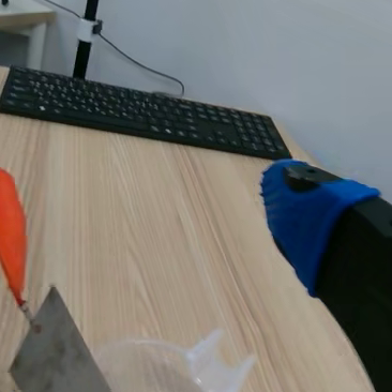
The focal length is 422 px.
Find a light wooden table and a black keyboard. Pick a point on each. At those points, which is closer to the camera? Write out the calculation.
Light wooden table: pixel (146, 230), depth ≈ 41.5 cm
Black keyboard: pixel (135, 114), depth ≈ 59.2 cm
Compare the depths: 41.5 < 59.2
Closer to the camera: light wooden table
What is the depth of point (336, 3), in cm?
64.3
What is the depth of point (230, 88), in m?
0.785
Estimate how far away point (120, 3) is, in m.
0.844
